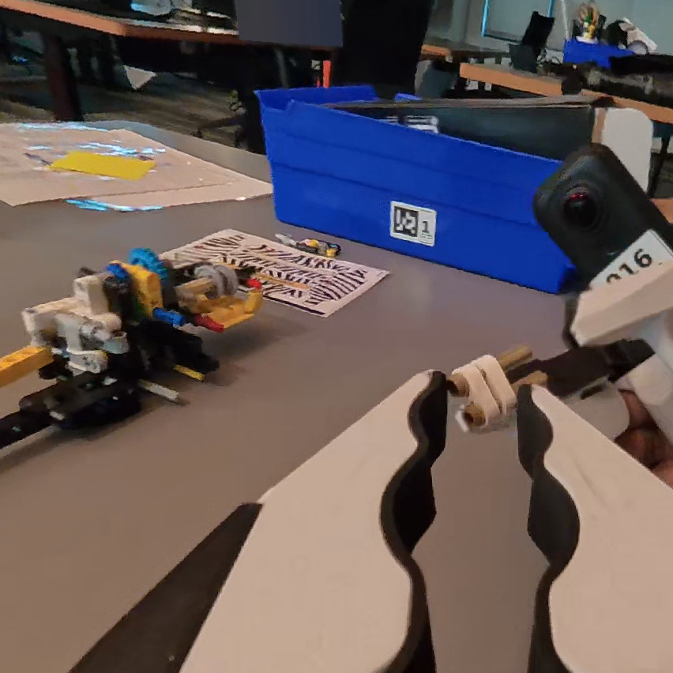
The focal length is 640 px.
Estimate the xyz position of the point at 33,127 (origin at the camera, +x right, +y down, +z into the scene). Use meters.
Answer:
(-0.313, -0.215, 0.863)

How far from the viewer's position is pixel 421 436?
0.110 m

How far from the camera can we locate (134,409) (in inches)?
12.92

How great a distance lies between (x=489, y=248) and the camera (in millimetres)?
531

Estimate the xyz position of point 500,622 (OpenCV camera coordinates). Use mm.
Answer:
(58, 103, 209)

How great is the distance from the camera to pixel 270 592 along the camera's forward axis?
0.080 metres

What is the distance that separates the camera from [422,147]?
20.63 inches

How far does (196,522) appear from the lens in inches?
10.22

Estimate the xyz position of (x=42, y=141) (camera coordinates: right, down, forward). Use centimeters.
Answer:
(-28.3, -18.6, 79.8)

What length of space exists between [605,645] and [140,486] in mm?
242

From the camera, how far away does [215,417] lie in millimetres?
330

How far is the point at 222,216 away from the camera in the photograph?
630 millimetres

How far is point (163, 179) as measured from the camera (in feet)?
2.342
